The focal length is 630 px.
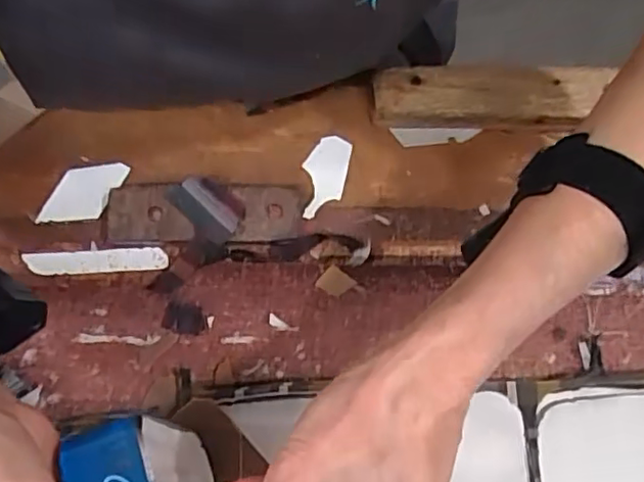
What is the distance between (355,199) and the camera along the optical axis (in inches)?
17.25

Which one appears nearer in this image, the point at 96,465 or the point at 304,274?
the point at 96,465

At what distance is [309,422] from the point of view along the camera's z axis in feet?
0.768

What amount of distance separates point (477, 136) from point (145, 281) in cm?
25.5

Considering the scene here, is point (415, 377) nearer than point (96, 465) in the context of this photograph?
Yes

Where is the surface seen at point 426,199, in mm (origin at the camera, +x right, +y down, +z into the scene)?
(74, -29, 443)

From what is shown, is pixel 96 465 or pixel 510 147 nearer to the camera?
pixel 96 465

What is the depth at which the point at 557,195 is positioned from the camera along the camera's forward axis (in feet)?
0.831

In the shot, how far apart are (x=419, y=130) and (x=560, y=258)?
22.7cm

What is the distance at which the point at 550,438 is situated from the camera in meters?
0.376

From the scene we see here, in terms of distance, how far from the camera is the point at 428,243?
1.423ft

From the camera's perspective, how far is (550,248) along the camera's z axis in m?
0.242

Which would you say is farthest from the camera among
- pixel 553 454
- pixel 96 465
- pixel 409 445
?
pixel 553 454

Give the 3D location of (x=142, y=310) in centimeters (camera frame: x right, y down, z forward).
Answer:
(-11.3, 4.4, 39.8)

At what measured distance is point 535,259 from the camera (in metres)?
0.240

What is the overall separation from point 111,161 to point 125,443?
0.779 ft

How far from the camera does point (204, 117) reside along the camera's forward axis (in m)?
0.451

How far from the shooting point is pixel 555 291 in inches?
9.39

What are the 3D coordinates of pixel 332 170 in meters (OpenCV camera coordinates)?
(0.008, -0.050, 0.442)

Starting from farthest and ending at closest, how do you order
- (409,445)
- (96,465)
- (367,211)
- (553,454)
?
(367,211), (553,454), (96,465), (409,445)

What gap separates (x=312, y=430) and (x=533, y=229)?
11.6 cm

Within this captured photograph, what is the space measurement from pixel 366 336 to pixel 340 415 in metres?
0.167

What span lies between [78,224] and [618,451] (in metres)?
0.379
